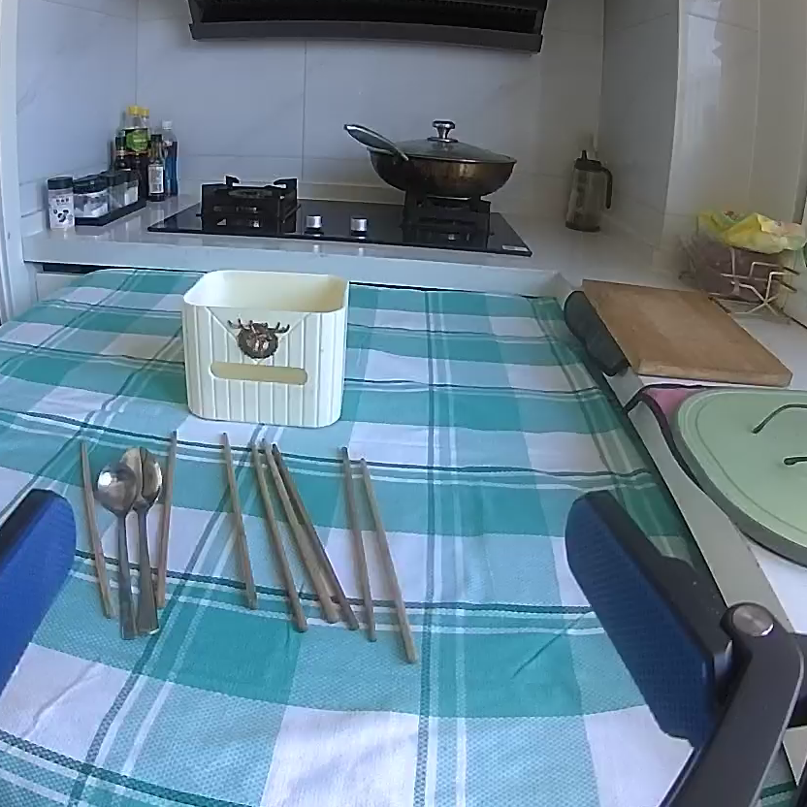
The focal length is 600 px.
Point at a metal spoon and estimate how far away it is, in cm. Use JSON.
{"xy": [114, 483], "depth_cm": 46.3}
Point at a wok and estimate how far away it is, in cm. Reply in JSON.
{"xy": [437, 163], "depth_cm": 111.1}
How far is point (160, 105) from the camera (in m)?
1.55
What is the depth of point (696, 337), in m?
0.64
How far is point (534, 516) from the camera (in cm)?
45.9
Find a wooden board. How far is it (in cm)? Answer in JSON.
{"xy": [680, 334], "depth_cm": 64.3}
